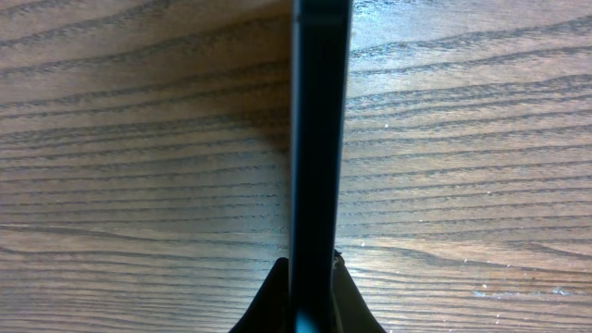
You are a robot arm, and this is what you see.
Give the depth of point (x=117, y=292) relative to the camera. 148 millimetres
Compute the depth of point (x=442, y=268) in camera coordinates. 152 millimetres
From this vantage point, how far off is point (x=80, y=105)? 112 millimetres
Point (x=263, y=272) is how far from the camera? 147 millimetres
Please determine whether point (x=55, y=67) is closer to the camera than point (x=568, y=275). yes
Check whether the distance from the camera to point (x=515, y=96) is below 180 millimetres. yes
